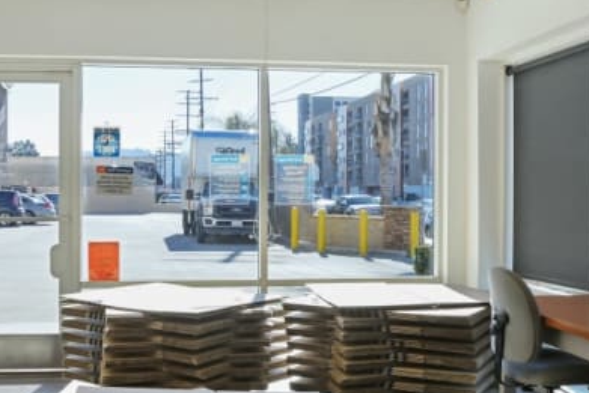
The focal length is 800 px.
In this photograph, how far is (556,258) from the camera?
18.7ft

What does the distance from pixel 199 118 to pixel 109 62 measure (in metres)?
0.82

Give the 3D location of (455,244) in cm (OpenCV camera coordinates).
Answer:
(127, 39, 650)

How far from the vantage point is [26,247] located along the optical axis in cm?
612

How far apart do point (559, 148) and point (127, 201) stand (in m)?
3.15

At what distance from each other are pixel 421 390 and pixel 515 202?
78.0 inches

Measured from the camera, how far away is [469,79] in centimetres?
652

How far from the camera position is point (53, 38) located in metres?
6.00

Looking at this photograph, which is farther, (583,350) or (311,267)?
(311,267)

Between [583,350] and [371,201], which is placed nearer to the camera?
[583,350]

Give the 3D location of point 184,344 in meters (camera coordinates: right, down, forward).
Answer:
(-0.65, 0.88, 4.70)

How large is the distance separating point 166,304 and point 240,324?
19.2 inches

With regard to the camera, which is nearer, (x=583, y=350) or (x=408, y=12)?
(x=583, y=350)

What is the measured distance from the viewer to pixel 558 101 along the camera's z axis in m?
5.69

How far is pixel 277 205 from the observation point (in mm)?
6370

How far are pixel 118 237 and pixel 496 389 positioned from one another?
9.83ft

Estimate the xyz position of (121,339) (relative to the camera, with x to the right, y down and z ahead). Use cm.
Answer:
(-105, 87, 476)

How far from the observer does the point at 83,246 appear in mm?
6156

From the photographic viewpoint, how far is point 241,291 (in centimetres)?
595

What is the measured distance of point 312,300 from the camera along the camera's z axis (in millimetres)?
5417

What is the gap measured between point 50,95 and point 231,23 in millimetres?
1501
